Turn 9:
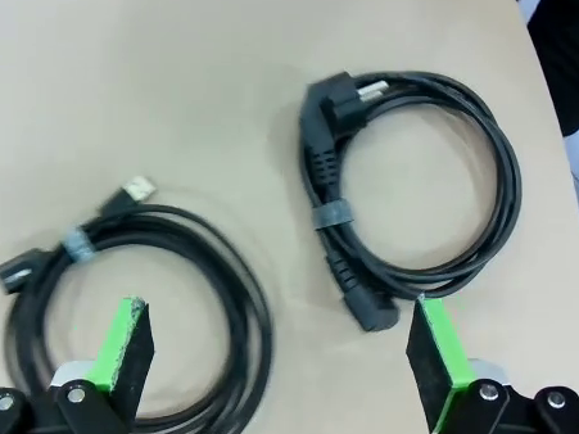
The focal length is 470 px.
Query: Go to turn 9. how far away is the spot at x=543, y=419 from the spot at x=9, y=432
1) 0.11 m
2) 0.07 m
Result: 1) 0.11 m
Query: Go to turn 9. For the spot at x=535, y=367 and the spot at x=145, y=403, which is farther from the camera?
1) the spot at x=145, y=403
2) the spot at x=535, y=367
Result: 2) the spot at x=535, y=367
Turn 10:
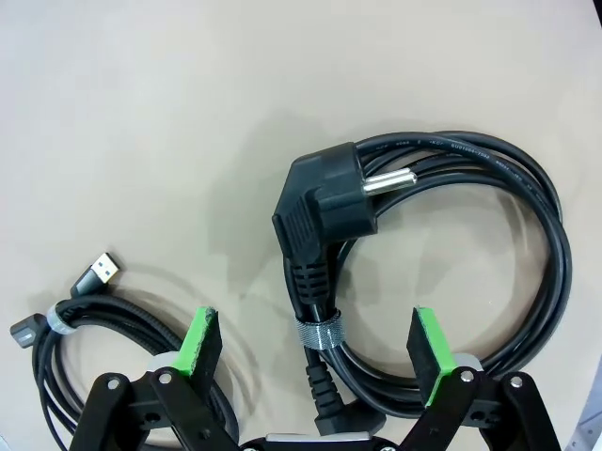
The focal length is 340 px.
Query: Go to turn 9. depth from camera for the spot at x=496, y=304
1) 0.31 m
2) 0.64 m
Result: 1) 0.31 m
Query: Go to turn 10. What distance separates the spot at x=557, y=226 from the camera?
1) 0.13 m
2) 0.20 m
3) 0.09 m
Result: 1) 0.13 m
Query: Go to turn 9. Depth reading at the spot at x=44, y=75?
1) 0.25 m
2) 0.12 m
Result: 1) 0.25 m
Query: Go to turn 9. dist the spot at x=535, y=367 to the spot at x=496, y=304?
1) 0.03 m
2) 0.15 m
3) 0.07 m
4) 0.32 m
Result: 3) 0.07 m
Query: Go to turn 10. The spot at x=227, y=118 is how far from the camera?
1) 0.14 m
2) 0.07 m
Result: 1) 0.14 m
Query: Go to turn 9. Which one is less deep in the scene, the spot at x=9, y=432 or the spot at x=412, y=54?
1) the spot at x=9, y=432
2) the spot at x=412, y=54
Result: 1) the spot at x=9, y=432
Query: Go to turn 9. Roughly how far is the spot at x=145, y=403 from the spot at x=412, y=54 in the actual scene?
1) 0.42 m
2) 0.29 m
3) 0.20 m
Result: 2) 0.29 m
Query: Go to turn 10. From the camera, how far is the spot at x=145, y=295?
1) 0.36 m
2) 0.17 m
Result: 2) 0.17 m
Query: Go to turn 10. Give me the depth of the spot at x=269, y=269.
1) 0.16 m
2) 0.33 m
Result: 1) 0.16 m
